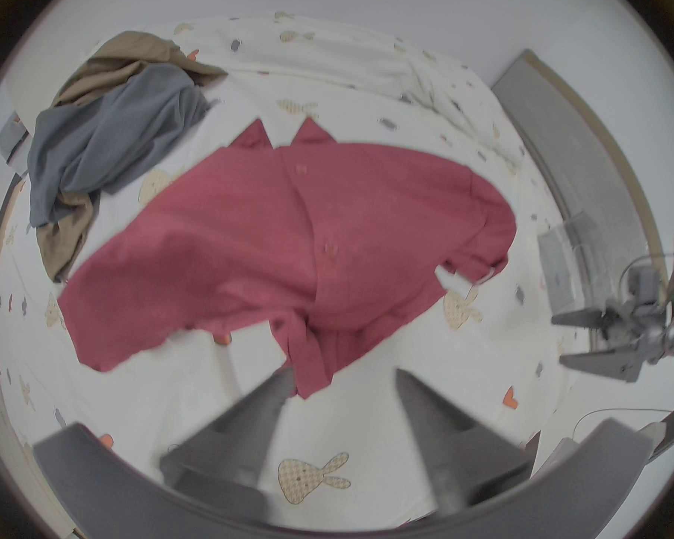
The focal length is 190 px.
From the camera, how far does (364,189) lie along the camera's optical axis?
0.179m

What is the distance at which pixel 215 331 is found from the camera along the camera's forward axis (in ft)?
0.492

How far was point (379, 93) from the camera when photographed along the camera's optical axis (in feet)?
1.157

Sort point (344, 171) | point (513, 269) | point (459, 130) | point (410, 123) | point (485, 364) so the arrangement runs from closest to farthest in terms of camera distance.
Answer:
1. point (344, 171)
2. point (485, 364)
3. point (513, 269)
4. point (410, 123)
5. point (459, 130)

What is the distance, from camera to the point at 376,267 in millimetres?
161

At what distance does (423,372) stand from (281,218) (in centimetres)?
22.6

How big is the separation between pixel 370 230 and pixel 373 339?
0.101 m

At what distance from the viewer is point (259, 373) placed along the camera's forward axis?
16.7 cm

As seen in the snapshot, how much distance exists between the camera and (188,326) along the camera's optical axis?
0.492ft

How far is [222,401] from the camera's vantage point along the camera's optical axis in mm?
143

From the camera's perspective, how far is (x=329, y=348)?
0.177 m

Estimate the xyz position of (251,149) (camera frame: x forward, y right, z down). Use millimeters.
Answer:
(176, -91, -127)

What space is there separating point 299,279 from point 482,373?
29.2 centimetres

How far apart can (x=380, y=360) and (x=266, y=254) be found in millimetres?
162

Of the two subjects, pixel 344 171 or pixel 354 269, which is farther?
pixel 344 171

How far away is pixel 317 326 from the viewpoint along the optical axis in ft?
0.556

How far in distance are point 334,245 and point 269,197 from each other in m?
0.065

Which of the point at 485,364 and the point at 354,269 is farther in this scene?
the point at 485,364

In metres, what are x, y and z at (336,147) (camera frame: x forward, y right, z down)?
(0.202, -0.001, -0.141)

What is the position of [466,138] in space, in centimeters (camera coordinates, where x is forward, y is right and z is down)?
(38.8, 33.7, -34.5)

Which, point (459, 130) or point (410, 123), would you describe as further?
point (459, 130)

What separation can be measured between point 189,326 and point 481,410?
1.275 ft

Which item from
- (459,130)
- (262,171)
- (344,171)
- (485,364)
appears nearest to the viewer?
(262,171)
